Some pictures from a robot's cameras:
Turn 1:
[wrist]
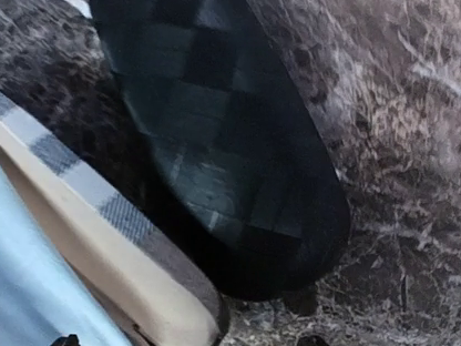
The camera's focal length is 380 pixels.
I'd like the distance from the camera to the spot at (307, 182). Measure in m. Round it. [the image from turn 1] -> 0.12 metres from the camera.
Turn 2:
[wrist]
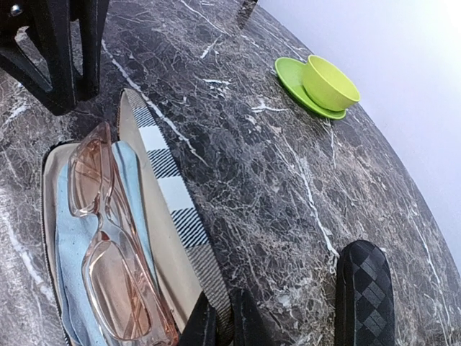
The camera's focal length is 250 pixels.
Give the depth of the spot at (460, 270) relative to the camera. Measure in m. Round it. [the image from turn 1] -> Roughly 0.16 metres.
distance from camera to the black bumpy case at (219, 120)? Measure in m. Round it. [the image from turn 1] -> That's 0.13 metres.
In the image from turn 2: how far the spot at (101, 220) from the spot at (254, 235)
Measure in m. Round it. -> Around 0.13 metres, point to point.
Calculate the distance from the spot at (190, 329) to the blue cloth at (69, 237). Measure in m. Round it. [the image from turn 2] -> I get 0.10 metres.
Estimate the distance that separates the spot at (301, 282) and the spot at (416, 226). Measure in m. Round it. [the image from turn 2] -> About 0.31 metres apart.
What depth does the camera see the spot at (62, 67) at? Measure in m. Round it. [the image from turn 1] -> Close to 0.17 metres.
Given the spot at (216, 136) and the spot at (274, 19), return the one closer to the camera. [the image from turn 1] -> Pretty sure it's the spot at (216, 136).
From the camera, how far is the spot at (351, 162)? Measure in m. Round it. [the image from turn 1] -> About 0.16 metres.
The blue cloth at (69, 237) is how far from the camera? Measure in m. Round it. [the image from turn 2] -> It's roughly 0.12 metres from the lens.
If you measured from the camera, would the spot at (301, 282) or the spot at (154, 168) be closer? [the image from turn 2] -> The closer one is the spot at (154, 168).
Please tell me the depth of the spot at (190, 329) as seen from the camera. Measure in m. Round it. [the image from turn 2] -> Close to 0.06 metres.
